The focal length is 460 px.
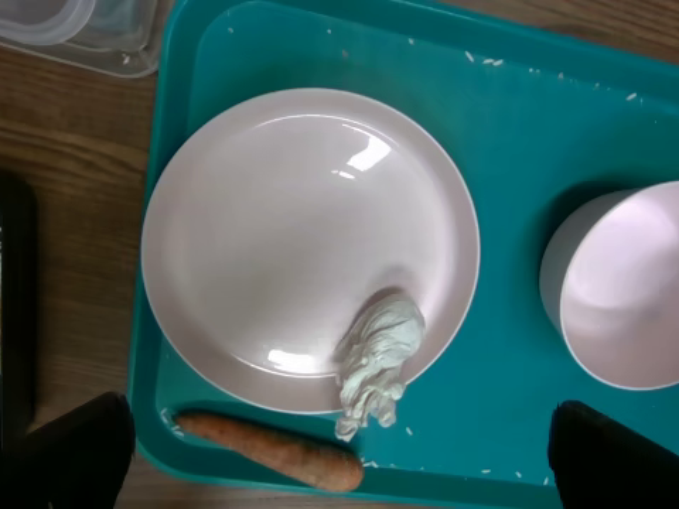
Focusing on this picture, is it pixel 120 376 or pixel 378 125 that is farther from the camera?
pixel 120 376

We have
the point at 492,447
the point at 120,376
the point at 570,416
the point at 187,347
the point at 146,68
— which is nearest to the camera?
the point at 570,416

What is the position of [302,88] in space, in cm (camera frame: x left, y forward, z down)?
(2.0, 25.0, -9.0)

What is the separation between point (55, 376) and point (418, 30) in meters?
0.296

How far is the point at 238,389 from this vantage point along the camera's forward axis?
273mm

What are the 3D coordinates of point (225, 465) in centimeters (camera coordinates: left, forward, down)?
(7.4, 29.9, 13.8)

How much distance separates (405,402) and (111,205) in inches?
8.65

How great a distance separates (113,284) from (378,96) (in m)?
0.189

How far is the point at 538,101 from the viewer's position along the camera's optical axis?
262 millimetres

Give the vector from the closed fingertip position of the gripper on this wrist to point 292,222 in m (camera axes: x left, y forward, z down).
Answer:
(0.027, 0.169, -0.052)

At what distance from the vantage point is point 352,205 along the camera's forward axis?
26.6cm

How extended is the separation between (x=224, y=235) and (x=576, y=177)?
0.212m

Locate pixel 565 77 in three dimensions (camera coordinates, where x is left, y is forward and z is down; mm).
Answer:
(-129, 260, -101)

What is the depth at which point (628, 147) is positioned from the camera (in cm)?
27.4

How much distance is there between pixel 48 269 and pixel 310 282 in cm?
15.3

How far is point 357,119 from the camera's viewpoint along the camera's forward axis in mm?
248

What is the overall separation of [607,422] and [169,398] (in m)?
0.270

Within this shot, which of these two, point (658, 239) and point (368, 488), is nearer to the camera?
point (658, 239)

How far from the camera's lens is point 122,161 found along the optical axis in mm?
256

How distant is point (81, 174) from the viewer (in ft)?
0.838

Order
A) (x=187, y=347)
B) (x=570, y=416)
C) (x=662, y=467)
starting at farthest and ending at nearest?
1. (x=187, y=347)
2. (x=570, y=416)
3. (x=662, y=467)

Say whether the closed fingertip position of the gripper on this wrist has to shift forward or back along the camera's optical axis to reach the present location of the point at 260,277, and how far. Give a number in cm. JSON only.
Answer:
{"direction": "forward", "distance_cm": 17.6}

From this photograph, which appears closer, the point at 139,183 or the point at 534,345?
the point at 139,183

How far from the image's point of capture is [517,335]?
11.82 inches

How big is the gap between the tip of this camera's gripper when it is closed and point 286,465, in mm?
216

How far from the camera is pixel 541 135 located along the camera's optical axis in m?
0.267

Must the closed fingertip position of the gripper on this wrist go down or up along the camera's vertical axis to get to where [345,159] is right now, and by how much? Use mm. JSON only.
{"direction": "up", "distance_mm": 87}
